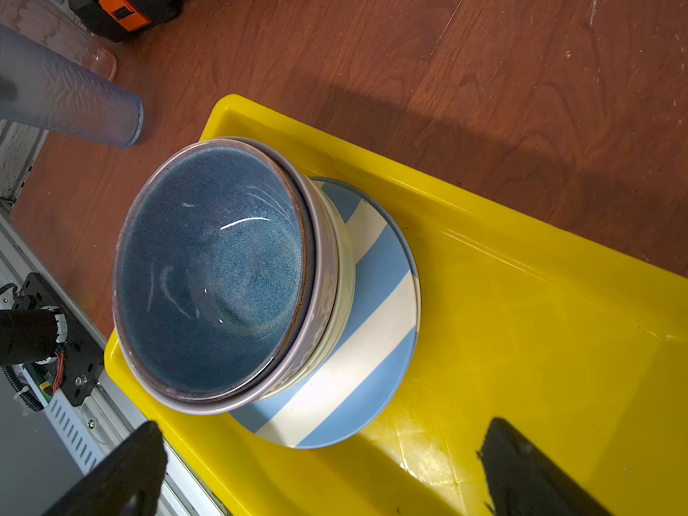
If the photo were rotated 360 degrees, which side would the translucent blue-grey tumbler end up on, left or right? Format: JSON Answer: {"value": "left"}
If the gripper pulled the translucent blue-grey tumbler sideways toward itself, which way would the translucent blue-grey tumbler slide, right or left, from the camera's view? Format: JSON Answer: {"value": "right"}
